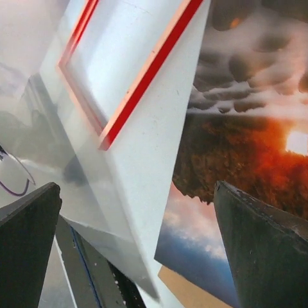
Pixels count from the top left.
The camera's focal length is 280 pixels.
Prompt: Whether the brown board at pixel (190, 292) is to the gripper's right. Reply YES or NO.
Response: YES

